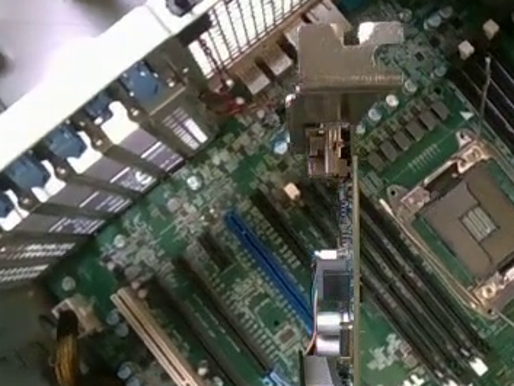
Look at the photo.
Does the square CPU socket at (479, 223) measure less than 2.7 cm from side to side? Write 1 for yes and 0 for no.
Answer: 0
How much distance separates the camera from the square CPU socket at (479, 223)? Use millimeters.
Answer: I'd say 350 mm.
